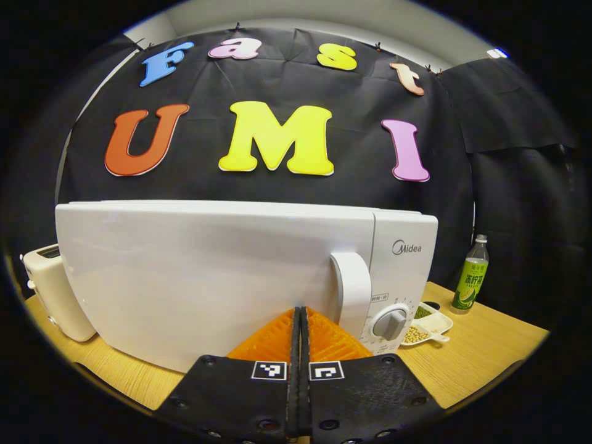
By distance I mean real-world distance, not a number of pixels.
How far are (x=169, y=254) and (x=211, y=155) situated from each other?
0.47 metres

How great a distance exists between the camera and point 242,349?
80mm

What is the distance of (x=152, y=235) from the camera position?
0.364 ft

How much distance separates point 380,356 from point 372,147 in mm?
640

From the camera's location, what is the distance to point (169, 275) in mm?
115

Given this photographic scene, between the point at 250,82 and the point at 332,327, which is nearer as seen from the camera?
the point at 332,327

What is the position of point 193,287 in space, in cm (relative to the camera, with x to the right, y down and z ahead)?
(-7.3, 5.2, 11.9)

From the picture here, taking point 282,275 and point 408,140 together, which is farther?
point 408,140

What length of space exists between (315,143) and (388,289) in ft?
1.69

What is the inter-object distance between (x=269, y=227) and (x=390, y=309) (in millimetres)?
129

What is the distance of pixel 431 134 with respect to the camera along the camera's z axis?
59.4 centimetres

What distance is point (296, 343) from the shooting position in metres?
0.09

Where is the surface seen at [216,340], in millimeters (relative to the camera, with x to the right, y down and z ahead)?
(-67, 110, 125)

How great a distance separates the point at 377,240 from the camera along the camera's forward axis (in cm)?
13.4

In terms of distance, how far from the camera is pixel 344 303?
110mm

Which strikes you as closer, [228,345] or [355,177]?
[228,345]

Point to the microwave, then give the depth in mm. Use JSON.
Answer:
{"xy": [206, 277], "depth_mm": 120}

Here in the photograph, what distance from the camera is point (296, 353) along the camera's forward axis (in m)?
0.08
